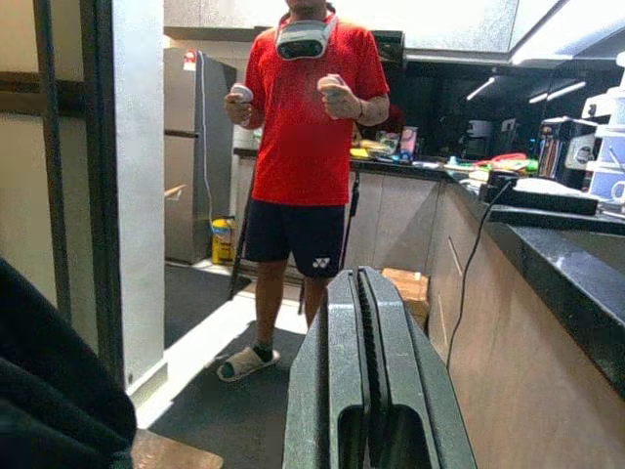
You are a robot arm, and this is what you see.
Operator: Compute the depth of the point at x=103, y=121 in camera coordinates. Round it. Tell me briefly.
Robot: Looks like 0.93 m.
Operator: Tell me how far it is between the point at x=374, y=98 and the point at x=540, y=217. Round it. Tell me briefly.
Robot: About 0.64 m, straight-line.
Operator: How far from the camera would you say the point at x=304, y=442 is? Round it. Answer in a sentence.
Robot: It's 0.06 m away.
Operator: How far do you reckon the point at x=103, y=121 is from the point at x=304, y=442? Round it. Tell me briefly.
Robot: Roughly 1.03 m.
